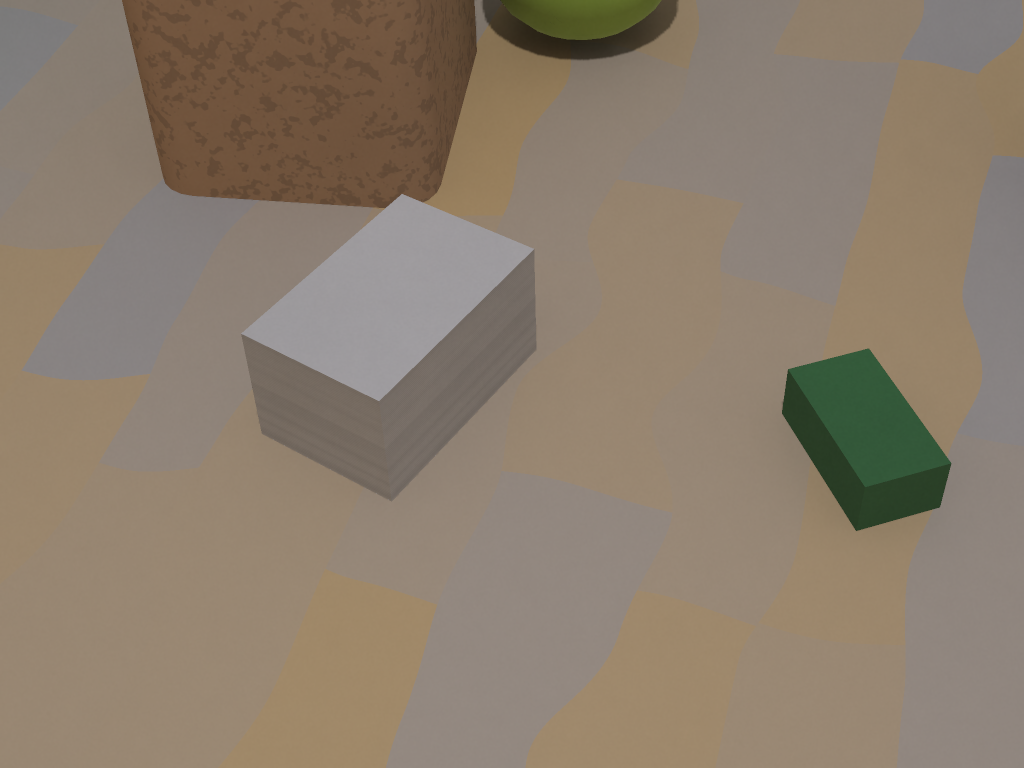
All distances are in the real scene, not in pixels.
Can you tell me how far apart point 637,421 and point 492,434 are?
0.113ft

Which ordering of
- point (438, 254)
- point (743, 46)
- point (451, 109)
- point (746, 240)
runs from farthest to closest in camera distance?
point (743, 46) > point (451, 109) > point (746, 240) > point (438, 254)

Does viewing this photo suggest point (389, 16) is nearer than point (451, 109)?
Yes

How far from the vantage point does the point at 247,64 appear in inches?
15.62

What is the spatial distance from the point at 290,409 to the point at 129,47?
189 mm

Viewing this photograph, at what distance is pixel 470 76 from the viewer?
1.538ft

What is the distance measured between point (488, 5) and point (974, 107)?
0.155 meters

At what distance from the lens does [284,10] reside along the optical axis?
15.11 inches

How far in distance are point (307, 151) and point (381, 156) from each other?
20 mm

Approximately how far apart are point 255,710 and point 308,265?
13.7 cm

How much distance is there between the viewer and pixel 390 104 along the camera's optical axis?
1.313 feet

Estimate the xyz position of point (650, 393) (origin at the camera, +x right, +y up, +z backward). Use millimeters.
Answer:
(33, -2, -371)

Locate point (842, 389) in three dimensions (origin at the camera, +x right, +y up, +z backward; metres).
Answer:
(0.075, -0.001, -0.350)

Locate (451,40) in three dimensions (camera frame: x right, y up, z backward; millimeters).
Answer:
(-17, 96, -430)

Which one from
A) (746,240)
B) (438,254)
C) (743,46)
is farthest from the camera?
(743,46)

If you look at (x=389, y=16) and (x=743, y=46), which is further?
(x=743, y=46)

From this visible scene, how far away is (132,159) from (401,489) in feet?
0.502

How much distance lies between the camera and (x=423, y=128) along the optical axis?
41.0cm

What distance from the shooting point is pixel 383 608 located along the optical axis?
0.328 meters

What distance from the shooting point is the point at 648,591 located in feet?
1.081

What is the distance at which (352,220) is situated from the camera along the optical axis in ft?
1.382

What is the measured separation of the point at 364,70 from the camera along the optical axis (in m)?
0.393

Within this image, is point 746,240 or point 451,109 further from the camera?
point 451,109
